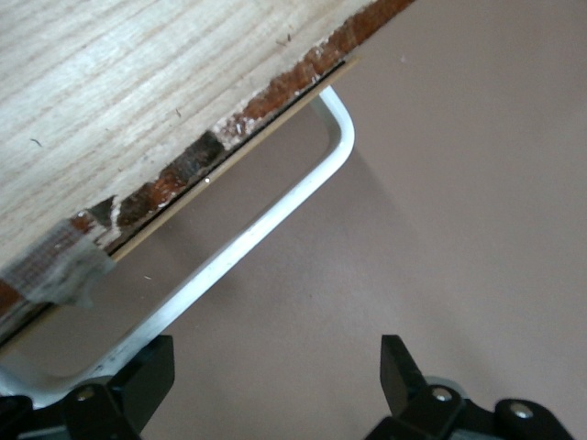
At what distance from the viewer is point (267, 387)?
28.1 centimetres

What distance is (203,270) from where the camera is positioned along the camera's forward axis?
147 mm

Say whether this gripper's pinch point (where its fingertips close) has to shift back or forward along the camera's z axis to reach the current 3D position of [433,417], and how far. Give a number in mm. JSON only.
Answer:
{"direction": "back", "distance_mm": 66}

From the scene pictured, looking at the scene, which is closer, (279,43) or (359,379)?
(279,43)

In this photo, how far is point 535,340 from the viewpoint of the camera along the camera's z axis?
1.167ft

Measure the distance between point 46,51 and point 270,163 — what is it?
18.2 cm

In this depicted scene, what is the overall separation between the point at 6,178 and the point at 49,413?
7.8 cm

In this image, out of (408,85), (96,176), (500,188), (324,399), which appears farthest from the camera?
(500,188)

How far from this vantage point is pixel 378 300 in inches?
12.24

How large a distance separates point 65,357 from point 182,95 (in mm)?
213

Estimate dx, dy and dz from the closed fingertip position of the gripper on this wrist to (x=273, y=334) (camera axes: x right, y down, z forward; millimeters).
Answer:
(-8, 26, 120)

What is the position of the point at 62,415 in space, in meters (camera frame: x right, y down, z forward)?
(-0.068, 0.056, 0.103)

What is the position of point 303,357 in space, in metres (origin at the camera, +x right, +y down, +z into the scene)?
(0.005, 0.110, 0.290)

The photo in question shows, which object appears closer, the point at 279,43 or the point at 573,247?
the point at 279,43

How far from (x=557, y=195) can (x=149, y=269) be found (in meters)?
0.406

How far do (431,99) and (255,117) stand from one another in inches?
9.96

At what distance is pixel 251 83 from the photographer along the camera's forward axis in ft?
0.467

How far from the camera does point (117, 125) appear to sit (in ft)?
0.423

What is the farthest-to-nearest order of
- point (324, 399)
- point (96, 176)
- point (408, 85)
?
point (408, 85) → point (324, 399) → point (96, 176)

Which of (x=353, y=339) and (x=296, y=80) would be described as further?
(x=353, y=339)

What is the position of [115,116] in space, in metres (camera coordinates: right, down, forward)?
(-0.066, -0.039, 0.129)

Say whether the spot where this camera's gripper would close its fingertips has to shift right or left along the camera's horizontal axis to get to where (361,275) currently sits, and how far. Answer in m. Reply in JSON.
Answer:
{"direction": "right", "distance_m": 0.067}

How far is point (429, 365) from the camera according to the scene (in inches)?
12.65

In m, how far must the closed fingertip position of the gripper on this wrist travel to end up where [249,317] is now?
0.119

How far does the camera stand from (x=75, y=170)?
0.414 ft

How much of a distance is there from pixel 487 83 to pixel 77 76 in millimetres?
366

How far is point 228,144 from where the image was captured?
0.142 metres
